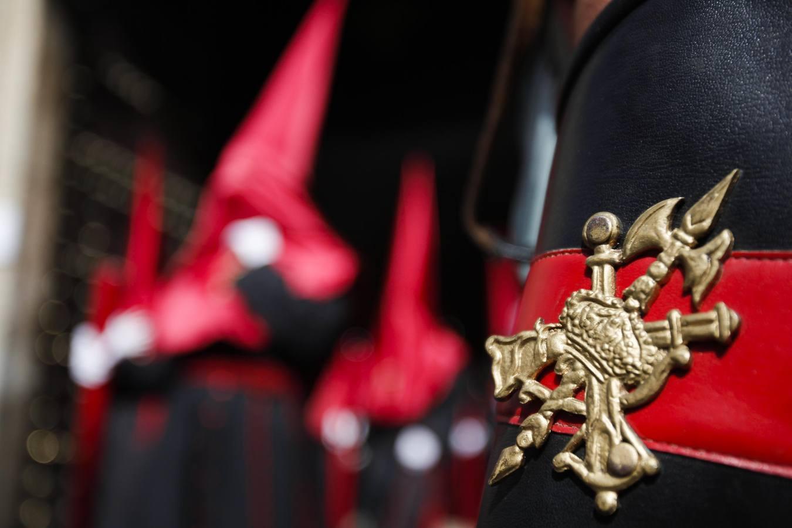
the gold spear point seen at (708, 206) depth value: 11.4 inches.
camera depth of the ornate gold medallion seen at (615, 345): 11.6 inches.
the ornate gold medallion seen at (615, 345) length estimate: 4.5 inches.
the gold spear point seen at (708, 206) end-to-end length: 0.9 inches.
